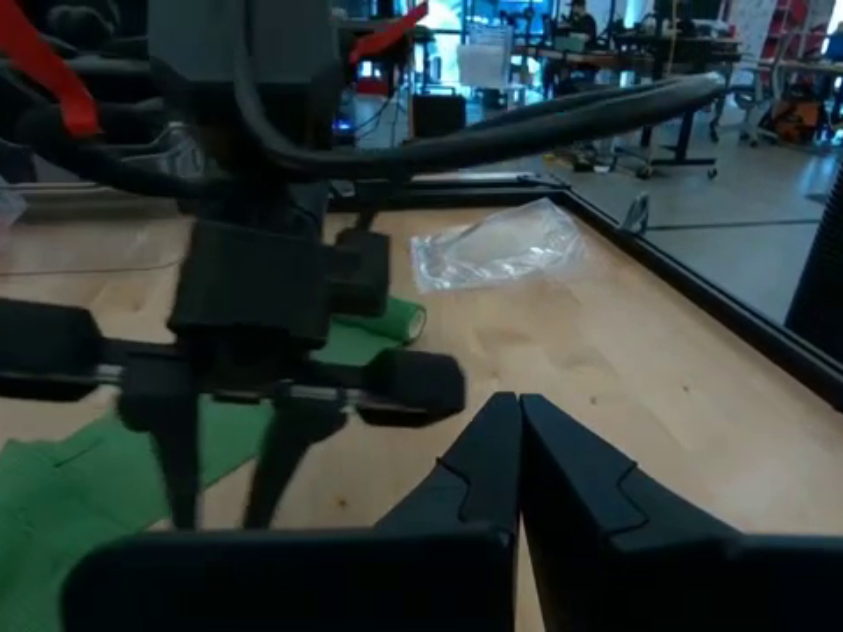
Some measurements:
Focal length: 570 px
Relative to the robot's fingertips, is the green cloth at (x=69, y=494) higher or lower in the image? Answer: Lower
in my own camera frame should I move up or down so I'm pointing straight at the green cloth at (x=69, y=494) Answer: Down
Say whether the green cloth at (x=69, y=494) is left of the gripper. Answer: Yes
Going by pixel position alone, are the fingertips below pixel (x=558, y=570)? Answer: No
